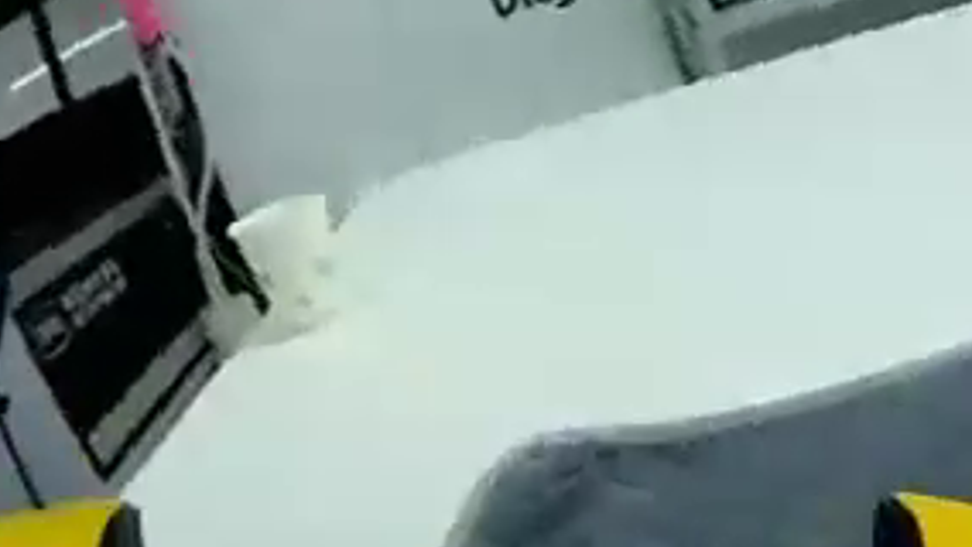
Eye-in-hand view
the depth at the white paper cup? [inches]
Approx. 18.5 inches
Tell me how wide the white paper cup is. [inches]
Approx. 2.2 inches
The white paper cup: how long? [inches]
Approx. 3.4 inches
